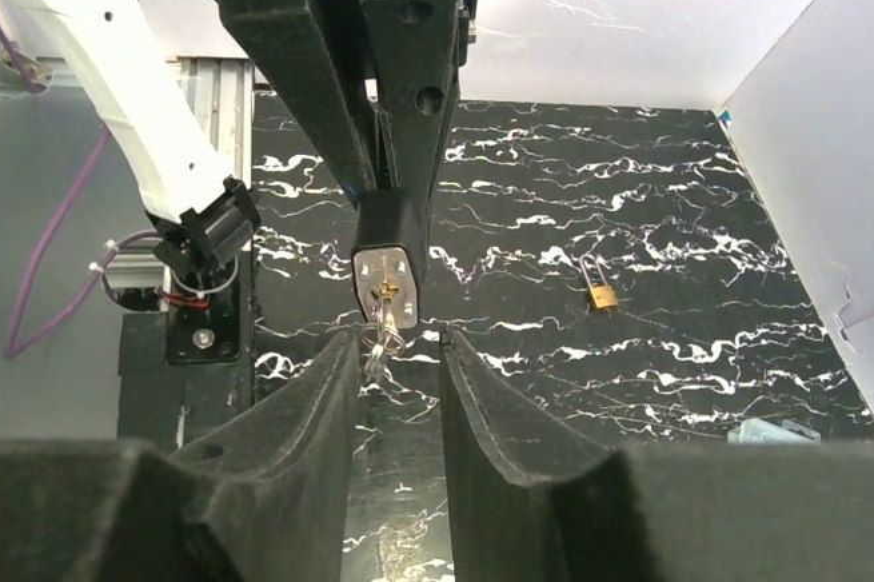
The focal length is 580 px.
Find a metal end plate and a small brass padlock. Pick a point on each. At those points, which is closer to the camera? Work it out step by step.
Metal end plate: pixel (382, 268), depth ~ 16.5 cm
Small brass padlock: pixel (602, 295), depth ~ 68.0 cm
Depths: 16.5 < 68.0
Closer: metal end plate
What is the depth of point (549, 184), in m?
0.762
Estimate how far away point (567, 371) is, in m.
0.630
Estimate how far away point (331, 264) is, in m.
0.643
